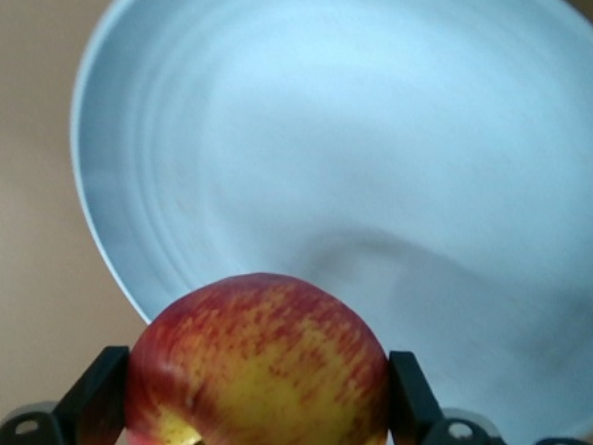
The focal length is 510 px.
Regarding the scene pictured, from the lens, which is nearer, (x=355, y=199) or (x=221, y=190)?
(x=355, y=199)

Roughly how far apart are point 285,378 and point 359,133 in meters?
0.080

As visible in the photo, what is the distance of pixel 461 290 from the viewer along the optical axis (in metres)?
0.177

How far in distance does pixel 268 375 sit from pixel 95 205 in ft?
0.384

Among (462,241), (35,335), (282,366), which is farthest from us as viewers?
(35,335)

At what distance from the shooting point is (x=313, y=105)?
0.164m

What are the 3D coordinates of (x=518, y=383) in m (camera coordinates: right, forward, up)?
(0.076, 0.178, -0.055)

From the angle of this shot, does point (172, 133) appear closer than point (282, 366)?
No

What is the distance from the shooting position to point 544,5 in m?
0.113

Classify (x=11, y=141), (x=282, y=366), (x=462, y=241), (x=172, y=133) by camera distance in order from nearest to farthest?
1. (x=282, y=366)
2. (x=462, y=241)
3. (x=172, y=133)
4. (x=11, y=141)

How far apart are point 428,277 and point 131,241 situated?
4.70 inches

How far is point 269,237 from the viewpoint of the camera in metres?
0.200

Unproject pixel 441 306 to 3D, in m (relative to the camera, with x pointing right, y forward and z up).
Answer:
(0.051, 0.183, -0.029)

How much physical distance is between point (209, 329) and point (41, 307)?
23.0 cm

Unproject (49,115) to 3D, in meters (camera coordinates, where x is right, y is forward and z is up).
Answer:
(-0.110, 0.223, 0.047)

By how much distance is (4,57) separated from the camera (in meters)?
0.215

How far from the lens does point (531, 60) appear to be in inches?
4.95

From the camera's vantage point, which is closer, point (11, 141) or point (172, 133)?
point (172, 133)

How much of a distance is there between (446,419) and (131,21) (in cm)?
14.1

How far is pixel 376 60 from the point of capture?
0.148 metres

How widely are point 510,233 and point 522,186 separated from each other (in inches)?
0.67

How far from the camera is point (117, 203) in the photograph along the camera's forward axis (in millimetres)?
205

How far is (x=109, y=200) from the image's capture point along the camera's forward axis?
0.204 metres
